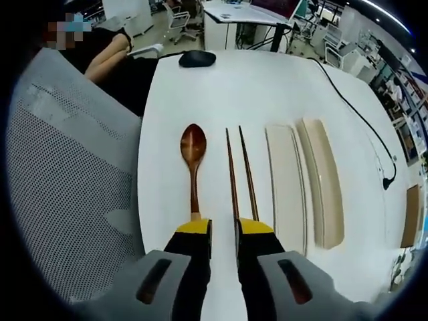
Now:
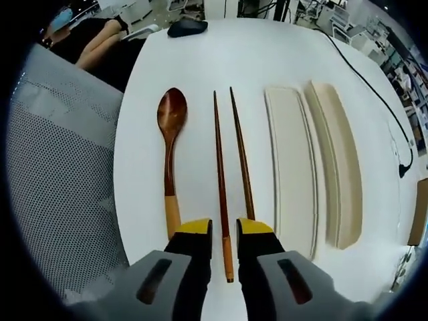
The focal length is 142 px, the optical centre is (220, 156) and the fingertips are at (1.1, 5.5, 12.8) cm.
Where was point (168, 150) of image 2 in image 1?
[193, 178]
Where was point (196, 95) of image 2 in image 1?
[212, 131]
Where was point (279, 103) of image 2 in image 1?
[277, 140]
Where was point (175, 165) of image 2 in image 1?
[198, 189]
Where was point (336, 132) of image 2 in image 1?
[321, 160]
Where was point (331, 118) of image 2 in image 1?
[317, 149]
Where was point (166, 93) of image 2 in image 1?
[188, 128]
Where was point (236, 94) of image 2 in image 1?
[243, 132]
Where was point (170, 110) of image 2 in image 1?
[192, 143]
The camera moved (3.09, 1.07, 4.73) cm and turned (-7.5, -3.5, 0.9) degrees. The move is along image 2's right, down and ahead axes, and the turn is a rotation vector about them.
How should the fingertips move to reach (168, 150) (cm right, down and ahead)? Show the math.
Match in image 1: (193, 178)
Lens distortion: small
With the camera's turn undone = (193, 178) rotated by (7.5, 3.5, -0.9) degrees = (202, 159)
Disparity in x = 202 - 168 = 34 px
Pixels from centre = 202 - 220 = -18 px
Depth = (focal length · move right - pixels from centre · move ahead) / disparity = (142 · 3.09 - (-18) · 4.73) / 34 = (438.78 - (-85.14)) / 34 = 523.92 / 34 = 15.4 cm
Right of the camera ≈ -5.9 cm
Down from the camera ≈ -0.7 cm
From the fingertips = (right, down, depth) - fingertips = (-5.9, -0.7, 15.4) - (1.1, 5.5, 12.8) = (-7.0, -6.2, 2.6) cm
Between the fingers? no
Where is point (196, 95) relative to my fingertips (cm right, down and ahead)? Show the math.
Match in image 1: (212, 131)
Lens distortion: small
With the camera's turn undone = (212, 131) rotated by (7.5, 3.5, -0.9) degrees = (220, 111)
Disparity in x = 220 - 196 = 24 px
Pixels from centre = 220 - 220 = 0 px
Depth = (focal length · move right - pixels from centre · move ahead) / disparity = (142 · 3.09 - 0 · 4.73) / 24 = (438.78 - 0) / 24 = 438.78 / 24 = 18.3 cm
Right of the camera ≈ -3.3 cm
Down from the camera ≈ -8.5 cm
From the fingertips = (right, down, depth) - fingertips = (-3.3, -8.5, 18.3) - (1.1, 5.5, 12.8) = (-4.4, -14.0, 5.5) cm
Between the fingers? no
